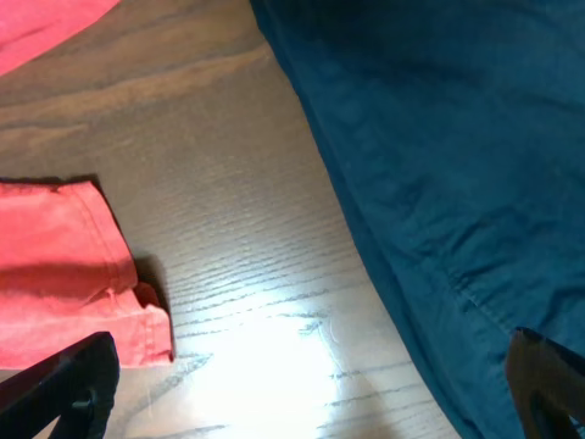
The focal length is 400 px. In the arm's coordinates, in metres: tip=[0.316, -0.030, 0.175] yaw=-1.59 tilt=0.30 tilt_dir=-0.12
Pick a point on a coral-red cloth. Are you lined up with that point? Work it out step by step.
Coral-red cloth: at (28, 270)
Where the gripper would land: (301, 233)
Gap right in the picture ≈ -0.195 m
Gap up in the picture ≈ -0.026 m
Picture right, in the arm's axes = (cos(yaw), sin(yaw)) = (cos(-1.59), sin(-1.59)) = (-0.019, -1.000)
Picture up, in the arm's axes = (-sin(yaw), cos(yaw)) = (1.000, -0.019)
Move = gap right · picture right + gap up · picture up = -0.195 · (-0.019, -1.000) + (-0.026) · (1.000, -0.019) = (-0.022, 0.195) m
New position = tip + move = (0.316, -0.030) + (-0.022, 0.195) = (0.294, 0.165) m
Distance to move = √((-0.022)² + 0.195²) = 0.196 m
Lined up (within 0.02 m)? 0.196 ≥ 0.02, so no
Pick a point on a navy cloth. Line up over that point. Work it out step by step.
Navy cloth: at (502, 110)
Where the gripper would land: (301, 233)
Gap right in the picture ≈ 0.127 m
Gap up in the picture ≈ 0.082 m
Picture right, in the arm's axes = (cos(yaw), sin(yaw)) = (cos(-1.59), sin(-1.59)) = (-0.019, -1.000)
Picture up, in the arm's axes = (-sin(yaw), cos(yaw)) = (1.000, -0.019)
Move = gap right · picture right + gap up · picture up = 0.127 · (-0.019, -1.000) + 0.082 · (1.000, -0.019) = (0.080, -0.129) m
New position = tip + move = (0.316, -0.030) + (0.080, -0.129) = (0.396, -0.159) m
Distance to move = √(0.080² + (-0.129)²) = 0.152 m
Lined up already (within 0.02 m)? 0.152 ≥ 0.02, so no
